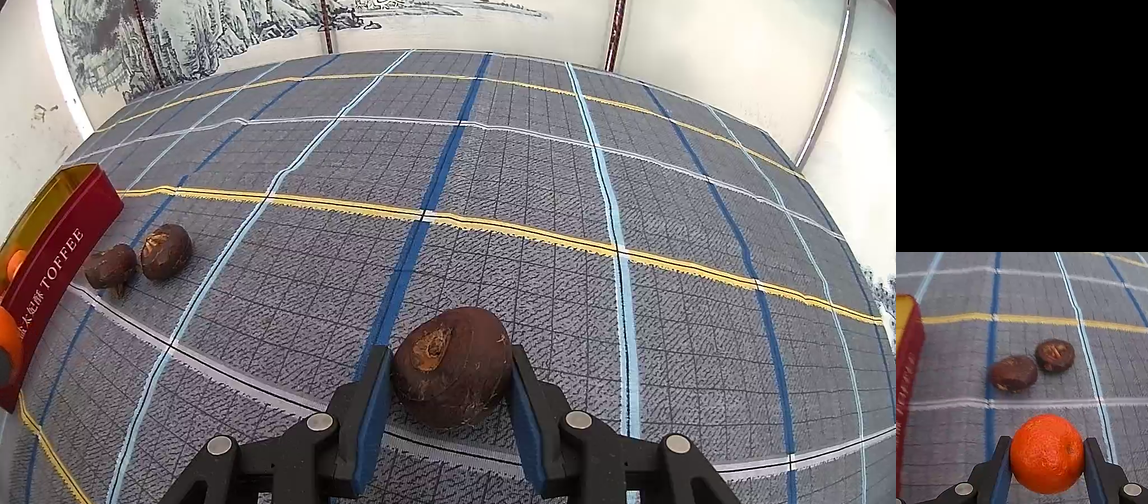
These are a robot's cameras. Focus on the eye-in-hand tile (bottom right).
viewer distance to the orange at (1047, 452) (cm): 9.7
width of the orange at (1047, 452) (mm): 33
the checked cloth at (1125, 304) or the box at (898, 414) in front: box
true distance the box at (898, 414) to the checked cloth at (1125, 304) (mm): 320
